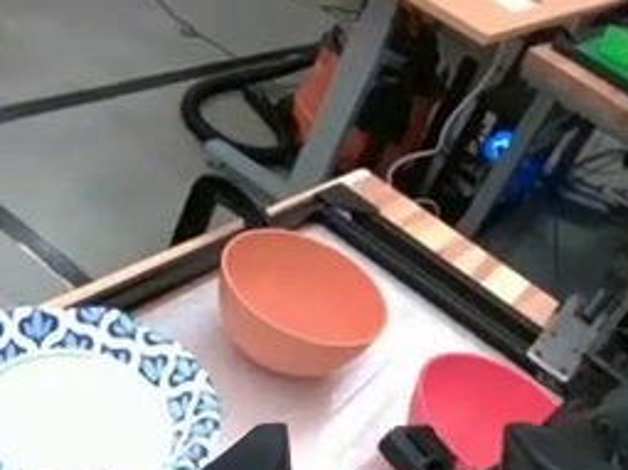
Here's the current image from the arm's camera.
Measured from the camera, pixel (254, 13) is 4.06 meters away.
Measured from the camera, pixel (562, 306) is 0.92 meters away.
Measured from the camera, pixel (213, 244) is 0.81 meters away.
